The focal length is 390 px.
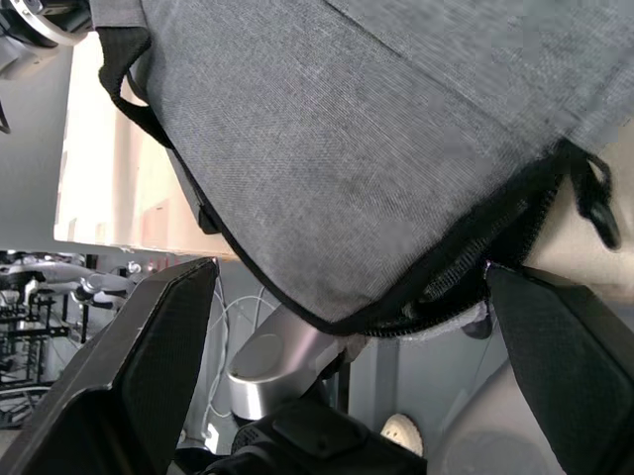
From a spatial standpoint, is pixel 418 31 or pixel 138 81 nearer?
pixel 418 31

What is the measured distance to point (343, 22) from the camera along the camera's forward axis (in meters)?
0.090

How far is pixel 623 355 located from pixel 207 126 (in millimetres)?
131

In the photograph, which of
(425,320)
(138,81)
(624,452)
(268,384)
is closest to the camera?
(624,452)

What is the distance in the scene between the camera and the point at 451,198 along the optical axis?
0.276 feet

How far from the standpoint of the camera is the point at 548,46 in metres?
0.068

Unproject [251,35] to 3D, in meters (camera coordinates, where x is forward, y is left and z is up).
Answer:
(0.113, 0.018, 0.060)

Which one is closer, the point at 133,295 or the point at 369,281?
the point at 133,295

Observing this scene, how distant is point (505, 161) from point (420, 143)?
0.018 m

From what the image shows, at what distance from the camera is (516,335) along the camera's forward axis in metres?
0.088

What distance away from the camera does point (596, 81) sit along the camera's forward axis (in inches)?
2.57

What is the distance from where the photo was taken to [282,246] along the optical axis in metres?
0.123

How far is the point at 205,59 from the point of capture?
0.134 metres

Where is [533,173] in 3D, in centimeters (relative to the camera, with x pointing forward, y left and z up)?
(7.4, -4.2, 1.3)

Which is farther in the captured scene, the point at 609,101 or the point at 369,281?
the point at 369,281

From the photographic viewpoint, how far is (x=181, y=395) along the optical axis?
0.254 ft

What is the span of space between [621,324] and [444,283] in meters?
0.040

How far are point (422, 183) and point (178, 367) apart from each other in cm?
6.4

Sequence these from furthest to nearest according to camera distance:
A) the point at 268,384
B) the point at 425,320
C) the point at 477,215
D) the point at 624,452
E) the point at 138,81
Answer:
the point at 268,384, the point at 138,81, the point at 425,320, the point at 477,215, the point at 624,452

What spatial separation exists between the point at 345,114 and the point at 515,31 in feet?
0.128

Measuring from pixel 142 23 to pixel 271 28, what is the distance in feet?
0.299

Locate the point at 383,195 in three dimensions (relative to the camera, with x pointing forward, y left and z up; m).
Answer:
(0.094, -0.017, 0.011)

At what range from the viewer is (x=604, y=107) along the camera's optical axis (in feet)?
0.216
